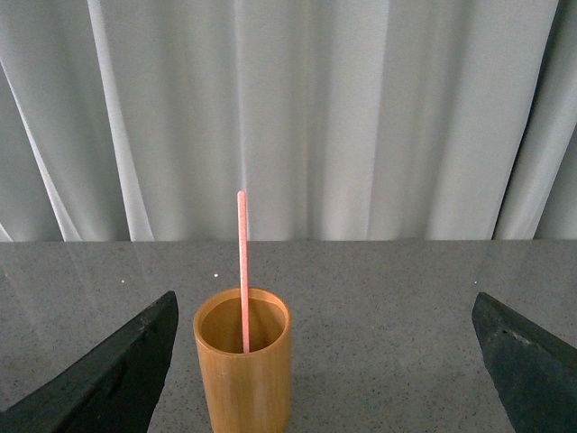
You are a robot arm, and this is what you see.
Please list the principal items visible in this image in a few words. Brown cup, pink stick, grey table, pale curtain, black gripper fingers
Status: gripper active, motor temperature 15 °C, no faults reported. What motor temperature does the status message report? 15 °C
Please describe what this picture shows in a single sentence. A thin pink stick stands in a brown cup on a dark grey surface before a pale curtain, with two black gripper fingers at the sides.
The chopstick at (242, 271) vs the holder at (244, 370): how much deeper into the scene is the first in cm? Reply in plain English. The chopstick at (242, 271) is more remote from the camera than the holder at (244, 370) by 5.1 centimetres.
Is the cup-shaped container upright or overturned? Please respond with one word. Upright
